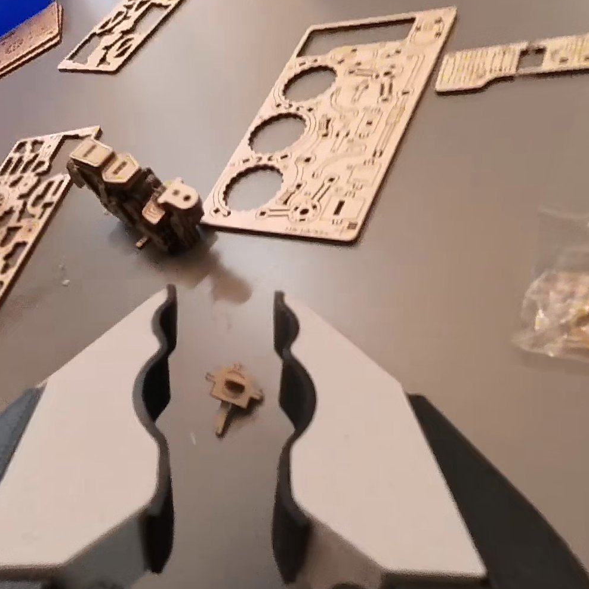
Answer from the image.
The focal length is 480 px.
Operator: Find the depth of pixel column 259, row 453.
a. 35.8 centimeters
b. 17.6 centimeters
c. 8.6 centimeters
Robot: b
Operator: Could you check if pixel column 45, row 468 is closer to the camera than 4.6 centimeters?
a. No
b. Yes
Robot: a
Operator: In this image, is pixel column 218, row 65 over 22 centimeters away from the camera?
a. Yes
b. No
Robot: a
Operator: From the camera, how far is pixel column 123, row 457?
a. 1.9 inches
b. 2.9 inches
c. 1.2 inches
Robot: b
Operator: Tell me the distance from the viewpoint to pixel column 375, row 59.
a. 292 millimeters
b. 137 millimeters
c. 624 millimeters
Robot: a
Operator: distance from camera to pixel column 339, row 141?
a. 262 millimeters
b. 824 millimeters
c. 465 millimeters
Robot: a
